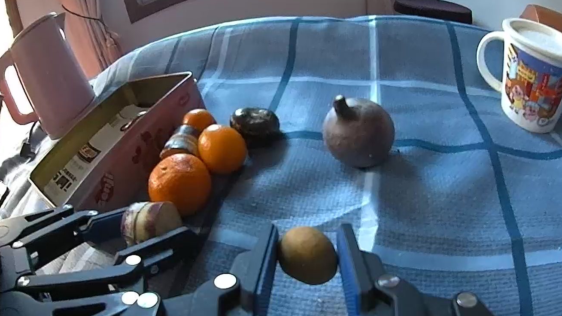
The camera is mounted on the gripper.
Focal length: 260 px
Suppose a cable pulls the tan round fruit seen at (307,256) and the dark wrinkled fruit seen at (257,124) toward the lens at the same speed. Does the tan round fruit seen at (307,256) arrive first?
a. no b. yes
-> b. yes
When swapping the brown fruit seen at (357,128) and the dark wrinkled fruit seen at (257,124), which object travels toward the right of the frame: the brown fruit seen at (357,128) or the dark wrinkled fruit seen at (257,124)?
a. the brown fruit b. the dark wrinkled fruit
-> b. the dark wrinkled fruit
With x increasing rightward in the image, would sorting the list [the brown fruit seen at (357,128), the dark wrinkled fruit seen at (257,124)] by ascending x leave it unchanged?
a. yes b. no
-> b. no
